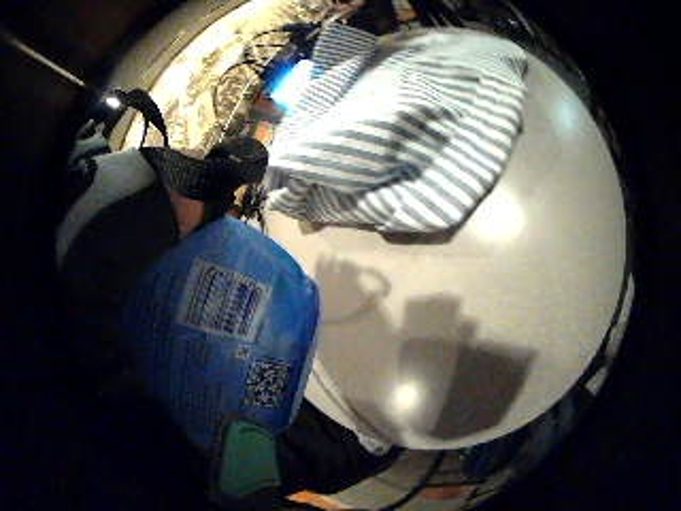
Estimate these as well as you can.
the spot at 354,307 vs the spot at 386,103, which is further away

The spot at 354,307, it's more distant.

Is the spot at 343,220 further away from the camera than the spot at 428,307?

yes

Estimate how far from the lens the spot at 367,194 is. (Unit: centimetres) A rough figure will do.

I'd say 13 cm.

Checking: how far is the spot at 413,337 from my camera right now? (Unit: centimetres) A rough figure will do.

Roughly 12 cm.

How far back from the lens is the spot at 416,241? (Unit: centimetres) A rough figure will do.

Roughly 13 cm from the viewpoint.

